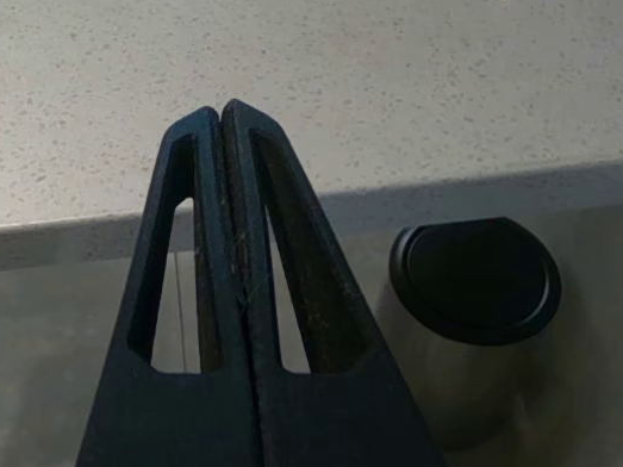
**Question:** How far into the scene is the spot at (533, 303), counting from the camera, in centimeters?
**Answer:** 100.1 cm

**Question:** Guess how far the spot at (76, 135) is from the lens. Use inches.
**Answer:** 16.4 in

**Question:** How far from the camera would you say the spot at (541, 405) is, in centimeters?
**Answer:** 120.3 cm

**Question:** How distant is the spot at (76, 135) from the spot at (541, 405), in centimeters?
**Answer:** 95.4 cm

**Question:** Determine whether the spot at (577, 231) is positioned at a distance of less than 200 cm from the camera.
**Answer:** yep

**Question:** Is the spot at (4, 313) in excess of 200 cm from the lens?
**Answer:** nope

